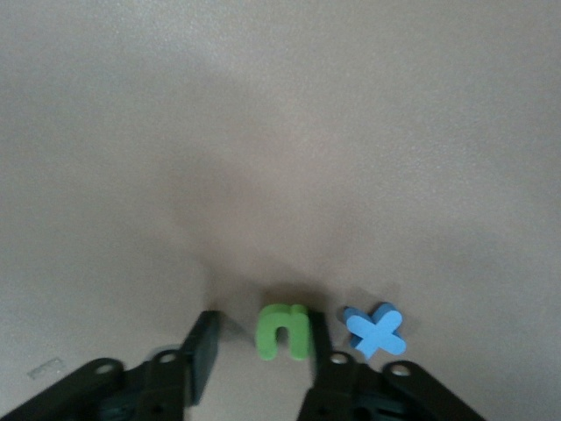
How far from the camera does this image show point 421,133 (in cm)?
13.6

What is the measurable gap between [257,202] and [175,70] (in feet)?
0.199

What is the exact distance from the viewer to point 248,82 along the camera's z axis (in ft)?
0.433

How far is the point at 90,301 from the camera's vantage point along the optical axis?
6.07 inches

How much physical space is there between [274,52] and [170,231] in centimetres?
8.5

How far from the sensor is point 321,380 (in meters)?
0.101

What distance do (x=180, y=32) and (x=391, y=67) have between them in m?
0.082

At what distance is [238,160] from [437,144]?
81mm

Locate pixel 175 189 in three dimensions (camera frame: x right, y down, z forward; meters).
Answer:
(-0.045, -0.010, 0.142)

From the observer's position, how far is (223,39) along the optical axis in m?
0.129

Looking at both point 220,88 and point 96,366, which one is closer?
point 96,366

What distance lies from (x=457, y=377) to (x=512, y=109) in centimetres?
12.3

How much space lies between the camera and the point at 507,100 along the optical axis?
132 millimetres

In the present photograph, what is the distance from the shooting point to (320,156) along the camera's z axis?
0.454 feet

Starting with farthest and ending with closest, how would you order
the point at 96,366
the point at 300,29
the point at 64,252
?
1. the point at 64,252
2. the point at 300,29
3. the point at 96,366

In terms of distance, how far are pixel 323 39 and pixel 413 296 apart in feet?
0.376

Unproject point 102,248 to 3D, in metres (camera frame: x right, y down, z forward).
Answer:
(-0.080, 0.015, 0.148)

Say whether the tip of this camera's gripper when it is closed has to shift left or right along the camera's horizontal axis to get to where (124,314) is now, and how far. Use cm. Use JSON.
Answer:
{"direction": "left", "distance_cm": 6.3}

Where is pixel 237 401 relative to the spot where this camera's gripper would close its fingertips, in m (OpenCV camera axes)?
(-0.012, 0.029, 0.001)

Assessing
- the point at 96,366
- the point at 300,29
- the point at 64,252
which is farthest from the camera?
the point at 64,252

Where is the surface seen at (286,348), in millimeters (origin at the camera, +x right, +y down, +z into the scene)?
(1, 63, 159)

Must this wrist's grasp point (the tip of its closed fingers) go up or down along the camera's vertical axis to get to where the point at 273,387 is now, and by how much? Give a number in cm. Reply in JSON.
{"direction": "down", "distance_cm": 2.1}

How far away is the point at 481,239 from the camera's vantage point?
145 mm

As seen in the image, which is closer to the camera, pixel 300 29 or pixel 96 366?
pixel 96 366

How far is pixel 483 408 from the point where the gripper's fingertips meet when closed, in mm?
113

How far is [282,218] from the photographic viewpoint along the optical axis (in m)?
0.145

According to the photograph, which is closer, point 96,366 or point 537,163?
point 96,366
